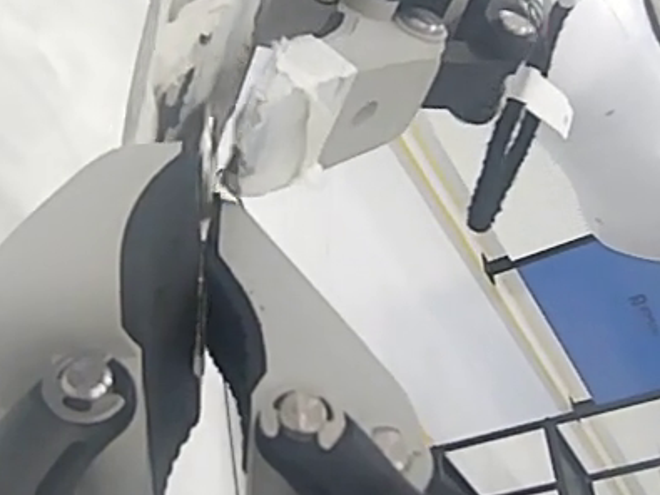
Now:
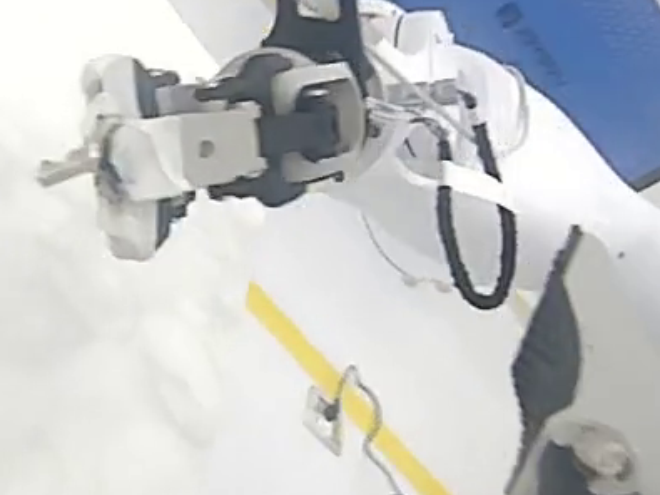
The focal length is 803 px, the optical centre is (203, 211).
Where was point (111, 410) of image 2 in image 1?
[5, 230]
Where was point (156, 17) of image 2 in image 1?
out of view
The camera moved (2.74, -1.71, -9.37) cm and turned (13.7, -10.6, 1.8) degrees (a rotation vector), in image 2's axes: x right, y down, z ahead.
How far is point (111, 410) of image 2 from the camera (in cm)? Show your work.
Same point in image 1: (5, 230)
Lens distortion: small
Corrected for the turn = (5, 230) rotated by (-13.7, 10.6, -1.8) degrees = (158, 428)
Parallax in x = 158 - 111 = 47 px
Pixels from centre = 158 - 203 = -45 px
Depth = (focal length · move right - pixels from centre · move ahead) / parallax = (803 · 2.74 - (-45) · (-9.37)) / 47 = (2200.22 - 421.65) / 47 = 1778.57 / 47 = 37.8 cm
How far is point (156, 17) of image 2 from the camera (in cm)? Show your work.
Same point in image 1: out of view, so can't triangulate
Estimated depth ≈ 65.5 cm
